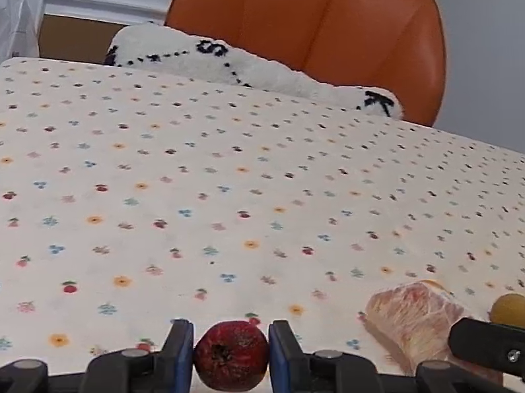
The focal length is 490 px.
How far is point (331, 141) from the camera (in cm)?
43.9
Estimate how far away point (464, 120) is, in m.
1.46
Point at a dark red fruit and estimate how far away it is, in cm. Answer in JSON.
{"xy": [232, 351], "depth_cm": 13.7}
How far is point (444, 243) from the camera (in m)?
0.34
